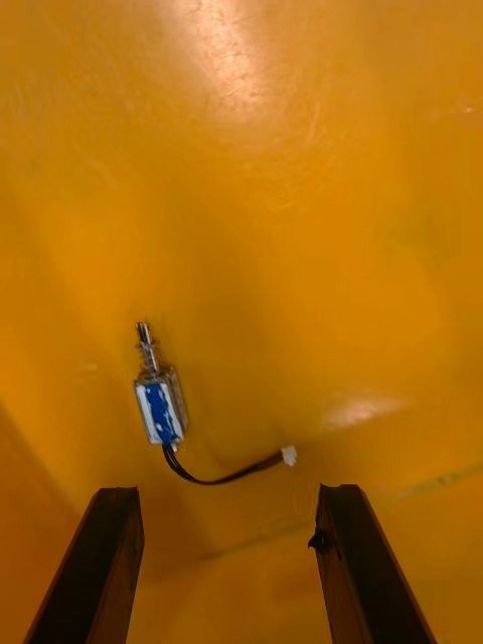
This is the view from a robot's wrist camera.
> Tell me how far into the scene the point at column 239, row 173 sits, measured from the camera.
14.6 centimetres.
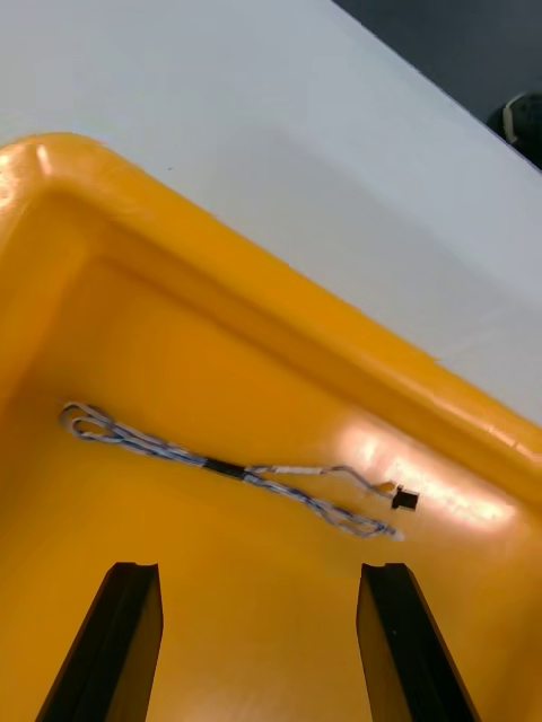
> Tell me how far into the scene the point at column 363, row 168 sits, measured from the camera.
20.2 centimetres.
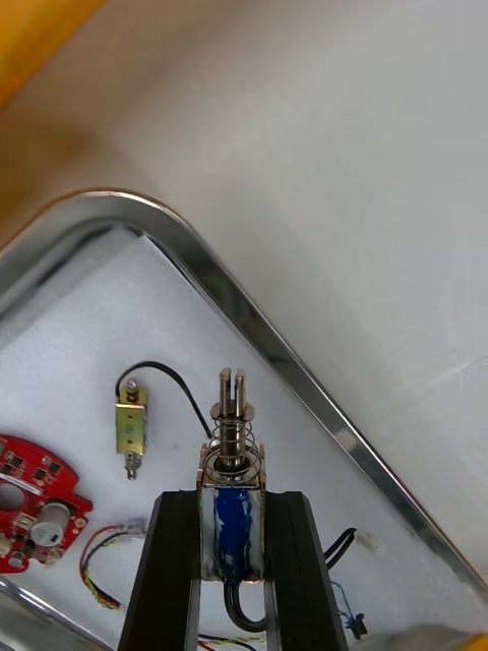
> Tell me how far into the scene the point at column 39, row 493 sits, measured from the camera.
21.7 centimetres.
